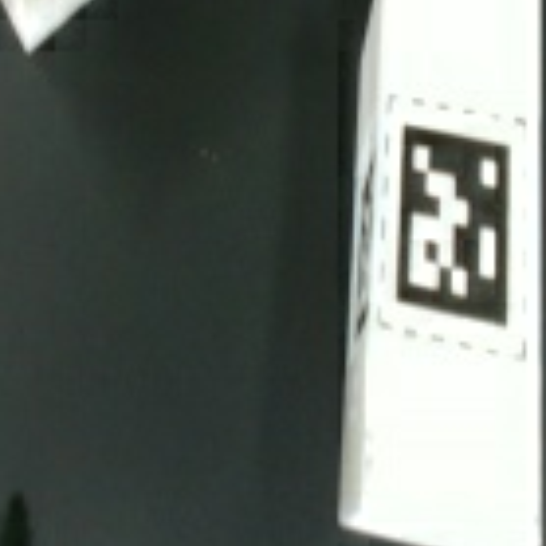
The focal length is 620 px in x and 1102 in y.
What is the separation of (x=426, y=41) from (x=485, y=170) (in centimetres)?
1.8

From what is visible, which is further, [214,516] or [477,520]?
[214,516]

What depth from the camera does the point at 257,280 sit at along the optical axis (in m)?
0.146

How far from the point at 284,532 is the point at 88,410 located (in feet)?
0.154

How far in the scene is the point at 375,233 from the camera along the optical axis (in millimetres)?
115

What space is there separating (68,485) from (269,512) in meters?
0.045

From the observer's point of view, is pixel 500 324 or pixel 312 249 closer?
pixel 500 324

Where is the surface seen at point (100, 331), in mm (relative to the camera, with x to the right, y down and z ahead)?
(-40, 8, 143)

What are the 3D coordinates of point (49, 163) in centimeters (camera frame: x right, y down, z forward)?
(-5.4, -1.5, 14.9)

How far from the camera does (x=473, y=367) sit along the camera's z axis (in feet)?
0.365

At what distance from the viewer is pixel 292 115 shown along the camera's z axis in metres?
0.152

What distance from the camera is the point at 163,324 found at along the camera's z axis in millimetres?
144

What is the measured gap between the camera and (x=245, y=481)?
13.9 centimetres

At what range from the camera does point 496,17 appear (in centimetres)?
12.1

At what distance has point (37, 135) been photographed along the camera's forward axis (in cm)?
15.0

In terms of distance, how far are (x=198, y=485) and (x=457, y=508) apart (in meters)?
0.057

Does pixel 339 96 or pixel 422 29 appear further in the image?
pixel 339 96

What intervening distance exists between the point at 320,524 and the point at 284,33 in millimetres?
68

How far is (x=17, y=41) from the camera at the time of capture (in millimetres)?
153

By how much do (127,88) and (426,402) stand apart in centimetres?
8.5

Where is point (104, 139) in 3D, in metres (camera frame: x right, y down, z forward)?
(-0.041, -0.018, 0.150)
